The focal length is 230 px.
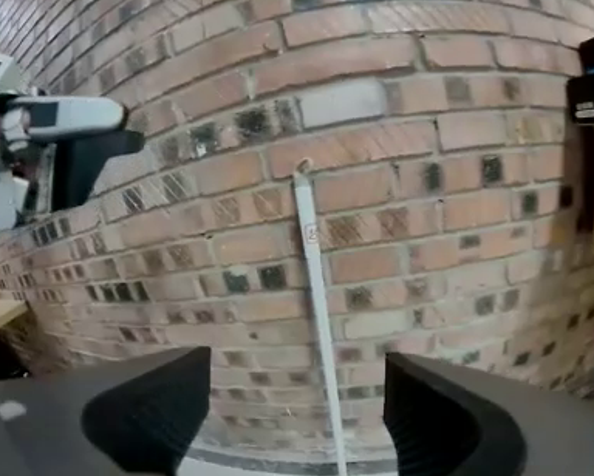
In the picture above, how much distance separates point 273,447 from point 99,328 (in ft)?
1.998

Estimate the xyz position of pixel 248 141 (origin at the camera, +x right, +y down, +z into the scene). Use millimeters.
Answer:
(-71, -141, 323)

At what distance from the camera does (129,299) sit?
1.476ft

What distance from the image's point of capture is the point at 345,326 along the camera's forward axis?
394 mm

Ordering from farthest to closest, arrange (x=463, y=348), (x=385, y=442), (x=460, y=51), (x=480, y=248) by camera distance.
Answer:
(x=385, y=442), (x=463, y=348), (x=480, y=248), (x=460, y=51)

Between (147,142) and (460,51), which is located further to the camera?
(147,142)

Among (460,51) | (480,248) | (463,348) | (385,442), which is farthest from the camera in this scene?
(385,442)

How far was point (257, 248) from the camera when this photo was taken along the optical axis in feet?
1.219

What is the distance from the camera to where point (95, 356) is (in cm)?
56.0

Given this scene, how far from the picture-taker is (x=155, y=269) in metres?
0.414

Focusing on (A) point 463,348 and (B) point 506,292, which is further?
(A) point 463,348

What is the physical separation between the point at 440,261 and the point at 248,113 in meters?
0.370

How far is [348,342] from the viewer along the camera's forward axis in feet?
1.322

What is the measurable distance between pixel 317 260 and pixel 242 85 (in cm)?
27.7

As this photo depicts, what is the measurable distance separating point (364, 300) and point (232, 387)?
0.378 metres

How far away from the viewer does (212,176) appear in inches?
13.63

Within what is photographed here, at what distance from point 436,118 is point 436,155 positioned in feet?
0.173

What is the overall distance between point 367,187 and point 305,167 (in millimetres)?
93

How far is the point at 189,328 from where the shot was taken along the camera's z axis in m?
0.445

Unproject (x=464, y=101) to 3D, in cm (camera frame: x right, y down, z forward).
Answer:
(24.0, -19.6, 26.6)

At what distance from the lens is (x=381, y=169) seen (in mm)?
313

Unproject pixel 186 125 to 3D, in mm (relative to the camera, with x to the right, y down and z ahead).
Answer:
(-173, -176, 327)

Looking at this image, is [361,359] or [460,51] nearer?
[460,51]
